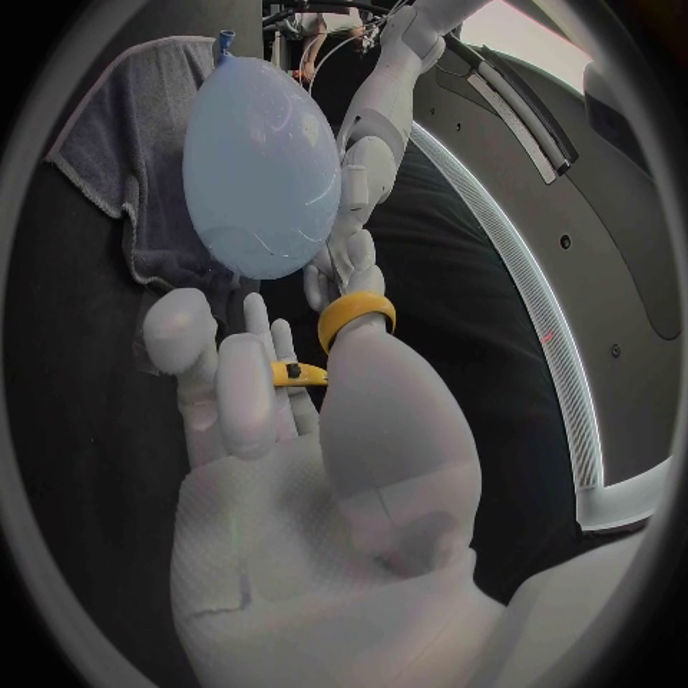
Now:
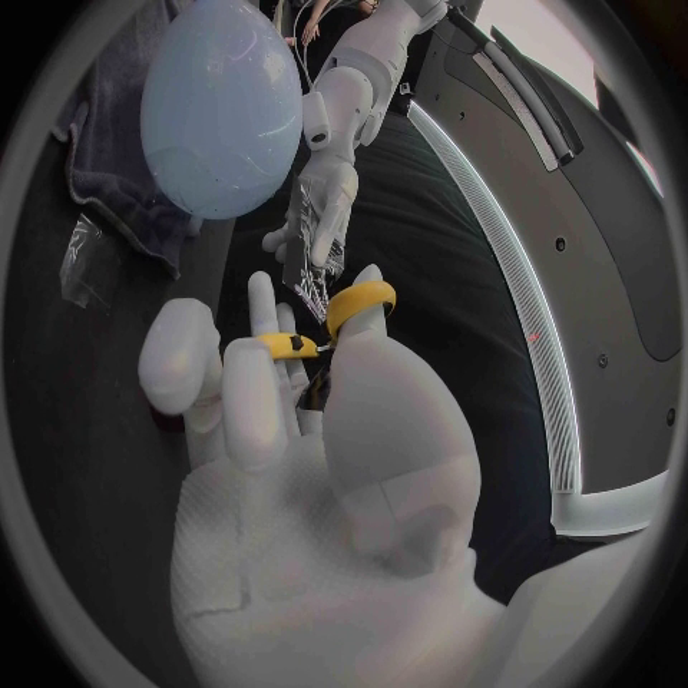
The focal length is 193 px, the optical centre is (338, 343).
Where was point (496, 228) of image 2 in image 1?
[502, 234]
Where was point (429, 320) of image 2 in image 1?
[444, 336]
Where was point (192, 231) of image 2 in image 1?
[233, 285]
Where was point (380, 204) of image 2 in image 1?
[388, 227]
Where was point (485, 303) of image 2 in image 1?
[496, 311]
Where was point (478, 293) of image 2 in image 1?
[489, 302]
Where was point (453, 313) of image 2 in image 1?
[467, 326]
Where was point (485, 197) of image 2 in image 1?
[488, 204]
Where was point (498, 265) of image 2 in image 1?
[506, 271]
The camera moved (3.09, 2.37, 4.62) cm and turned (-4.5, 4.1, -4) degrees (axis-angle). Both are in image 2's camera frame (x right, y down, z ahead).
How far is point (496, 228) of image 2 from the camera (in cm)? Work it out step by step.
Match in image 1: (502, 234)
Lens distortion: too large to triangulate
Estimated depth ≈ 104.2 cm
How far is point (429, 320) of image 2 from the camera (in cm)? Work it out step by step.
Match in image 1: (444, 336)
Lens distortion: too large to triangulate
Estimated depth ≈ 83.1 cm
